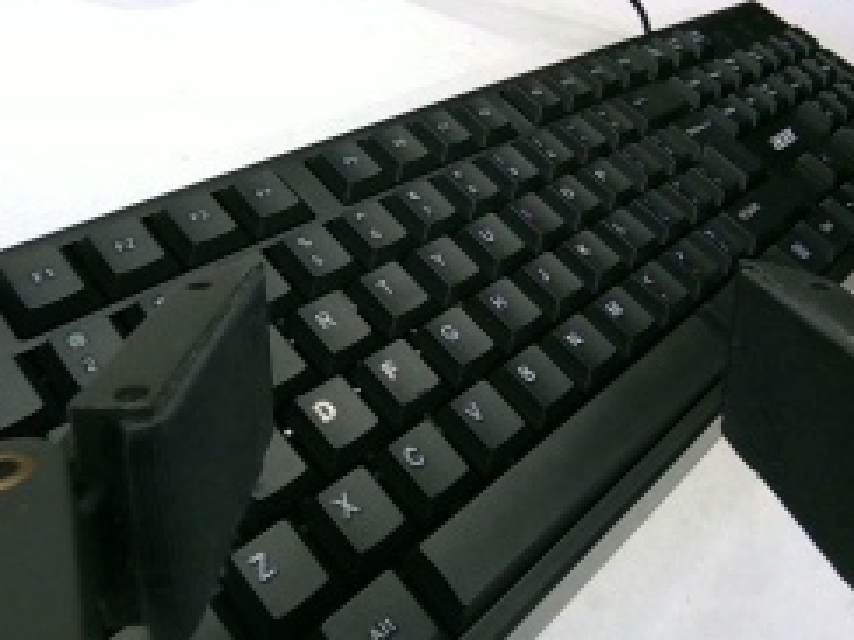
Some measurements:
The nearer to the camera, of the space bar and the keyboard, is the space bar.
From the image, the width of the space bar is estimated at 16 millimeters.
